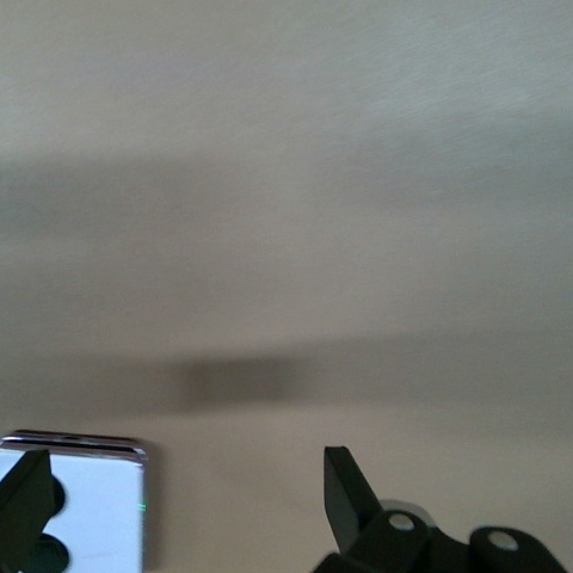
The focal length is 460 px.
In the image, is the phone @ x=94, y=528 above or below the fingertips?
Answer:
Below
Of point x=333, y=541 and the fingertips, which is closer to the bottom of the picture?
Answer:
Point x=333, y=541
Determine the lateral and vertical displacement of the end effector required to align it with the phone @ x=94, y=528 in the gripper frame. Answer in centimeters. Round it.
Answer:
Left: 5 cm, down: 7 cm
